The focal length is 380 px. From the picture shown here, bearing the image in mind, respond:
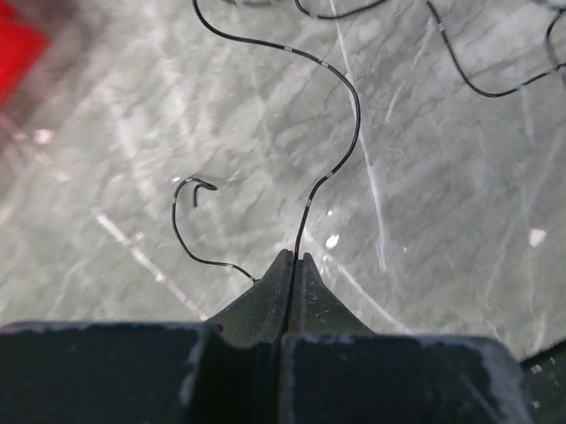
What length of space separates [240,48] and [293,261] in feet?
0.31

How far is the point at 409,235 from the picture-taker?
0.624ft

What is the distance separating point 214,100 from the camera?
171mm

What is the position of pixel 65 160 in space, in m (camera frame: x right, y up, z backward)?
(-0.101, 0.024, -0.185)

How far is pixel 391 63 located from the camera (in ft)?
0.53

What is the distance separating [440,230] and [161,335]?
179 mm

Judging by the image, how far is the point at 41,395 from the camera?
32 millimetres

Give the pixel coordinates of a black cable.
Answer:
[357, 122]

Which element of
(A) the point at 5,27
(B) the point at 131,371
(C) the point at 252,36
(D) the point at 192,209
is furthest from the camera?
(D) the point at 192,209

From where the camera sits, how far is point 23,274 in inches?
8.24

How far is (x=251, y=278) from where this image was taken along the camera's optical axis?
20.3cm

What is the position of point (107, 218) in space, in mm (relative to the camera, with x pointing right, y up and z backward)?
(-86, -3, -195)

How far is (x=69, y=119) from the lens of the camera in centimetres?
17.8

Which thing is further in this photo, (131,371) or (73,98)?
(73,98)

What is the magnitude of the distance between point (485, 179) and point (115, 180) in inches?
7.00

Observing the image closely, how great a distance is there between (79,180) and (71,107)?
34 millimetres

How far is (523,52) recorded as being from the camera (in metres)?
0.16

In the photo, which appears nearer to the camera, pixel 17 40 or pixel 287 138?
pixel 17 40
